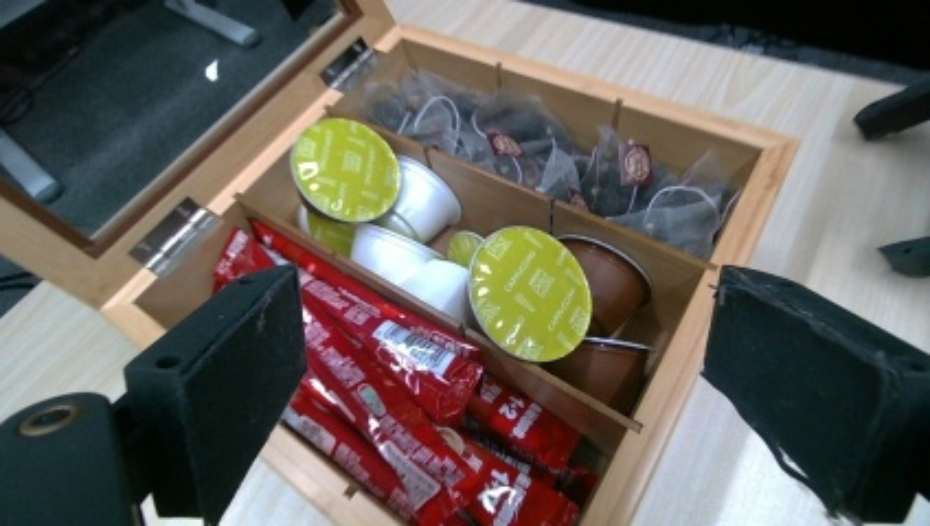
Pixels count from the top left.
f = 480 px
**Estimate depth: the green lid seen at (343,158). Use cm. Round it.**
It's about 23 cm away.

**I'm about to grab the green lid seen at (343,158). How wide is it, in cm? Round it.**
I'd say 5 cm.

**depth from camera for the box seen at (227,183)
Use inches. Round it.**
The box seen at (227,183) sits about 10 in away.

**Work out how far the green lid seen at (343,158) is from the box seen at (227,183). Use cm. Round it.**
Approximately 7 cm.

